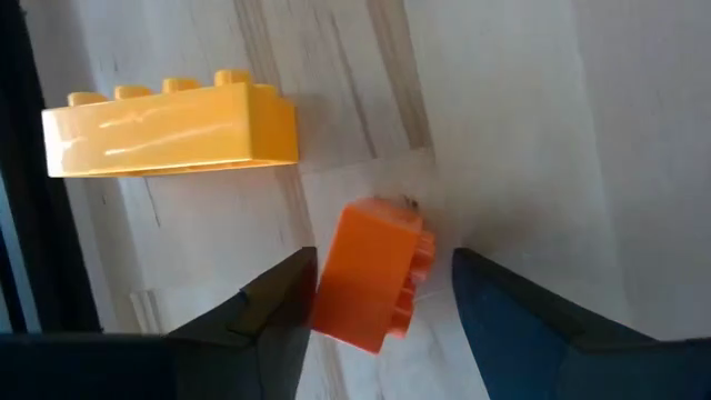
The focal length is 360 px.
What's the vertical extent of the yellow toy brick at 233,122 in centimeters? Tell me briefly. I'd say 3.1 cm.
